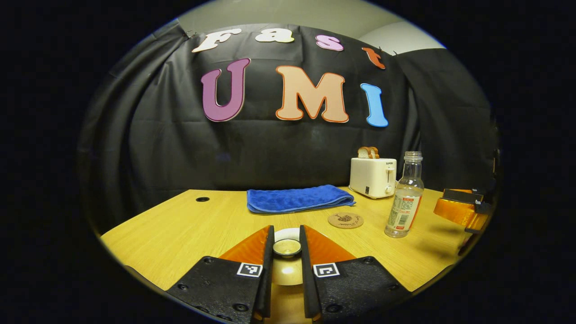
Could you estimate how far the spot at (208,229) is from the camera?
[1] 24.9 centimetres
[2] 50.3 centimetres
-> [1] 24.9 centimetres
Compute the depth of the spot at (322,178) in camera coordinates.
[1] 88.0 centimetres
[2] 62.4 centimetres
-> [2] 62.4 centimetres
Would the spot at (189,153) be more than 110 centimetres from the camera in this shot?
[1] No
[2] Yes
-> [1] No
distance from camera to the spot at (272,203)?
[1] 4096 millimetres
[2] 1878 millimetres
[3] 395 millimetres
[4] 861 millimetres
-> [3] 395 millimetres
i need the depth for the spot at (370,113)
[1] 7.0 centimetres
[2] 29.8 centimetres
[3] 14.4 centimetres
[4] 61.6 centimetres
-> [4] 61.6 centimetres
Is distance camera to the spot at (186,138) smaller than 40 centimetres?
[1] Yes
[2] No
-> [2] No
